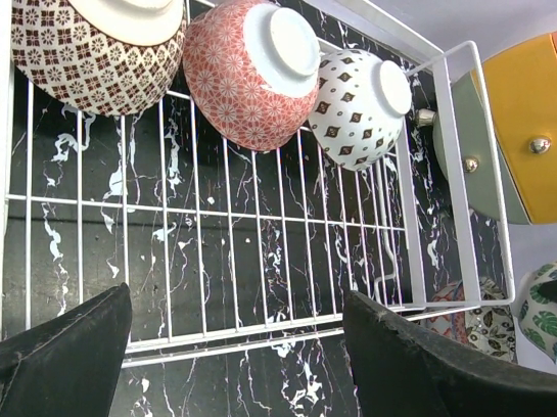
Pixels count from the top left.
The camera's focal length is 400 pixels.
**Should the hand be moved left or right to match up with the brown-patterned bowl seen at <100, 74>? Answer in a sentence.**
Aligning the TCP with the brown-patterned bowl seen at <100, 74> requires a shift to the left.

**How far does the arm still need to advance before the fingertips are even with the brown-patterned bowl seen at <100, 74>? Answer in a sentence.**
The forward distance from the fingertips along the tool axis to the brown-patterned bowl seen at <100, 74> is 12.7 centimeters.

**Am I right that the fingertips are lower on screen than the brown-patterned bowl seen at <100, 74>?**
Yes.

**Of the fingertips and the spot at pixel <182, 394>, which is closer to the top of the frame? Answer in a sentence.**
The fingertips are closer to the top edge than the spot at pixel <182, 394>.

